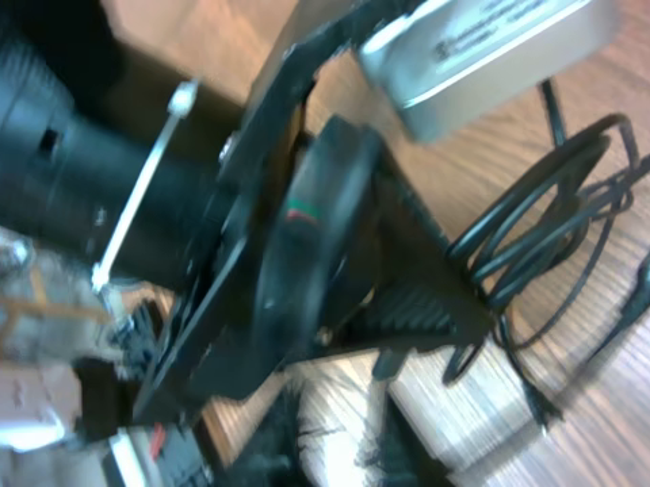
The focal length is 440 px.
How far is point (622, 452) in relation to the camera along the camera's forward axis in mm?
312

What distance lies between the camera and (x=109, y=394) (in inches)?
17.93

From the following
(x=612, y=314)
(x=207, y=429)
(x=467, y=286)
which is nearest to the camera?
(x=467, y=286)

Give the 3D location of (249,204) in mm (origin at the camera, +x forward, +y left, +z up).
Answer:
(97, 16, 8)

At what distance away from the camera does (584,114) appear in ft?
1.25

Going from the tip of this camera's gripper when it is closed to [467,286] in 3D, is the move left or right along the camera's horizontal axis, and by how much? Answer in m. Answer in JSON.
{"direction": "right", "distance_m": 0.041}

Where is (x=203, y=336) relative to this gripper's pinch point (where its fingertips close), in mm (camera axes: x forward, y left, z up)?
(6, 32, 13)

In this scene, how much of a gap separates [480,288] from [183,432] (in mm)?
480

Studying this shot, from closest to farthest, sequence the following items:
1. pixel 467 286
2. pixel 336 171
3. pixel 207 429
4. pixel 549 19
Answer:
pixel 549 19 → pixel 336 171 → pixel 467 286 → pixel 207 429

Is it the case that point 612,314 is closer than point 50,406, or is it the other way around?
point 612,314

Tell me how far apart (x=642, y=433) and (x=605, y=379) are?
42 mm

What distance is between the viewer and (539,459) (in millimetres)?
341

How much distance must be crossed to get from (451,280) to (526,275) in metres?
0.04

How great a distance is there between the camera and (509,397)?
0.36 m

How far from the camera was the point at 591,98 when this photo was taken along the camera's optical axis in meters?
0.38

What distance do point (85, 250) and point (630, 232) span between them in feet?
1.27

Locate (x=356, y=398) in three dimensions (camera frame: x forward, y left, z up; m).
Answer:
(0.439, -0.033, -0.155)

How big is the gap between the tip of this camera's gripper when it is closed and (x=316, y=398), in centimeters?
39.1

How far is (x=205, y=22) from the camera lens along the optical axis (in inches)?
30.15

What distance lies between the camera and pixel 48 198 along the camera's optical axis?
97mm

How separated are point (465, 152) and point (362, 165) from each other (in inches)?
14.39

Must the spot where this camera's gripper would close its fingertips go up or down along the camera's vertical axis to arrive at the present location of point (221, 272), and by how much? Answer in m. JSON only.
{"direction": "up", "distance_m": 0.028}

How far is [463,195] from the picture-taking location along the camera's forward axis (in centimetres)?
42.9

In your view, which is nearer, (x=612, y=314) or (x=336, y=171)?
(x=336, y=171)

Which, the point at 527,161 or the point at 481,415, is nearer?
the point at 481,415

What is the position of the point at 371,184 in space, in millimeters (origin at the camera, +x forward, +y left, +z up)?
(106, -12, 14)

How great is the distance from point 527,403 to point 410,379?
0.343 feet
